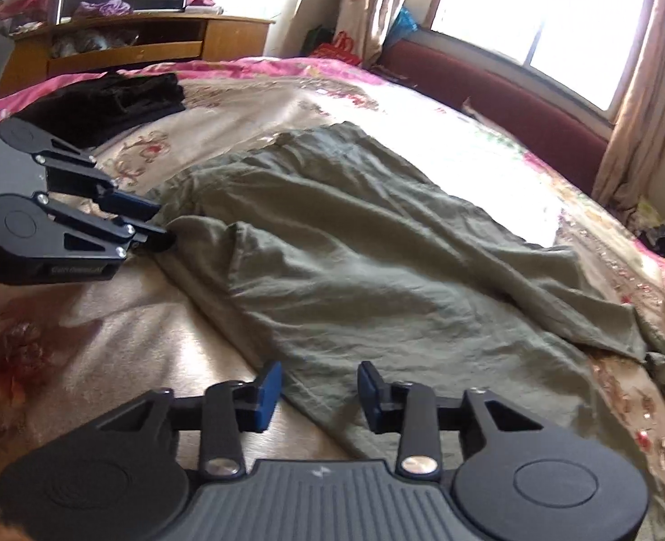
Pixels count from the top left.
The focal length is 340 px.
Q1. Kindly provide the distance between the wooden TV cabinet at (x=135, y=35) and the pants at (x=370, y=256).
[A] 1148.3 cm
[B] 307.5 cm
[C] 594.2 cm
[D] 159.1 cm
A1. [D] 159.1 cm

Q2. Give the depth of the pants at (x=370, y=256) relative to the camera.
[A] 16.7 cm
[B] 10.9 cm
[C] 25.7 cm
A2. [C] 25.7 cm

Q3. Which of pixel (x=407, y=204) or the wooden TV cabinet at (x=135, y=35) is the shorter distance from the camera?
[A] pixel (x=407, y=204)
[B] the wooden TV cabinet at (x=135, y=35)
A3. [A] pixel (x=407, y=204)

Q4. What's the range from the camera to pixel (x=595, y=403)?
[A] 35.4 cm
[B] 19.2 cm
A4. [B] 19.2 cm

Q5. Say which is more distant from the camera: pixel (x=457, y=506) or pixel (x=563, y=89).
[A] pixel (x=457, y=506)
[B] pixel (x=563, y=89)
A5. [B] pixel (x=563, y=89)

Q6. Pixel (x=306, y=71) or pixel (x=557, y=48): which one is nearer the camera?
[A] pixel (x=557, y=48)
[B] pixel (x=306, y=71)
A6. [B] pixel (x=306, y=71)

